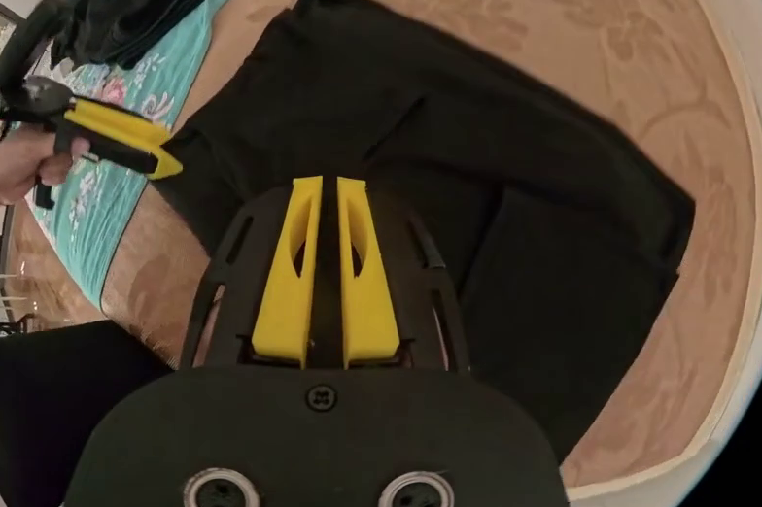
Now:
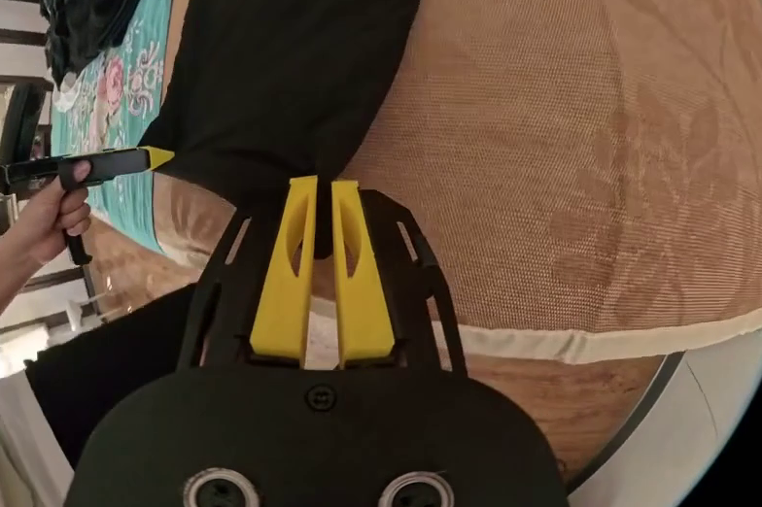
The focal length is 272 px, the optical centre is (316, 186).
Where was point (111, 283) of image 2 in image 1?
[25, 268]
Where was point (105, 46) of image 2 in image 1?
[114, 62]
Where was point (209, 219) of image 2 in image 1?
[180, 329]
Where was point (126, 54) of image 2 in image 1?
[133, 86]
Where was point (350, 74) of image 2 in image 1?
hidden
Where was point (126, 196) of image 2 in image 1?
[84, 242]
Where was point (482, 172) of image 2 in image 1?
hidden
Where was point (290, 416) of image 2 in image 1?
on the gripper
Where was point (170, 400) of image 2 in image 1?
on the gripper
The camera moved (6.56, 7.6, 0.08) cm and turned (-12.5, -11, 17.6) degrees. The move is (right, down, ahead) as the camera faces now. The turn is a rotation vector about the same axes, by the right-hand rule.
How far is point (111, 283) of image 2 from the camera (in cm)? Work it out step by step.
Same point in image 1: (25, 268)
Lens distortion: too large to triangulate
Estimated depth: about 218.4 cm
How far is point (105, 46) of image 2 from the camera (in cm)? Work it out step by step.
Same point in image 1: (114, 62)
Lens distortion: too large to triangulate
Estimated depth: about 37.8 cm
